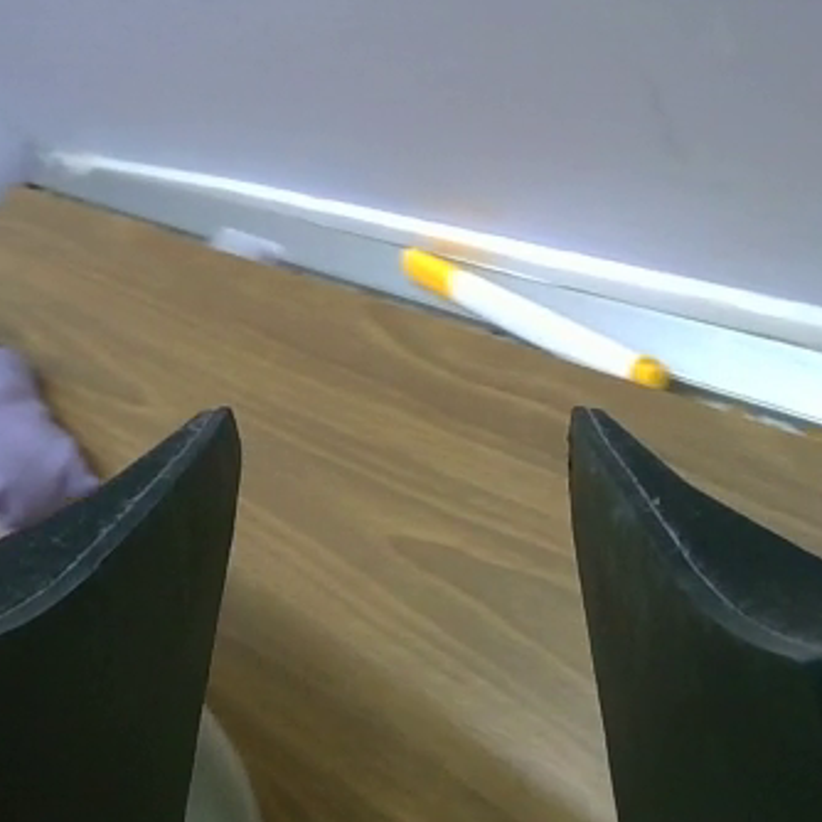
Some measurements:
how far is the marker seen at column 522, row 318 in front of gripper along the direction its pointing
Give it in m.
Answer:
0.121 metres
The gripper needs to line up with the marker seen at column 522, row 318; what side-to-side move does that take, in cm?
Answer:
right by 3.4 centimetres
